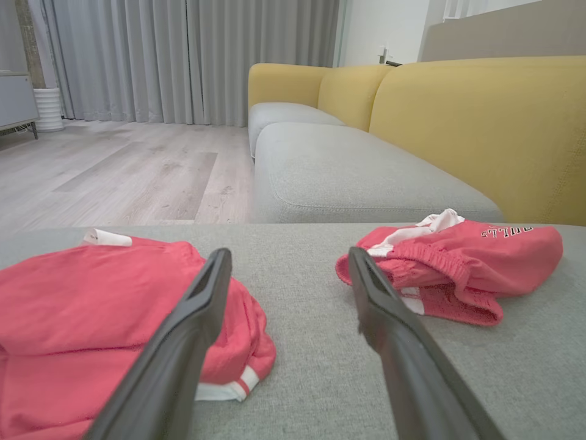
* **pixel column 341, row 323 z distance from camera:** 24 centimeters
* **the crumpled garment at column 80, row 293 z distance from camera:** 18 centimeters
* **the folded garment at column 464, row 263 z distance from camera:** 23 centimeters
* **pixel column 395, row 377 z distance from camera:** 7 centimeters
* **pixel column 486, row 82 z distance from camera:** 85 centimeters
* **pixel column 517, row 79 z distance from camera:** 76 centimeters
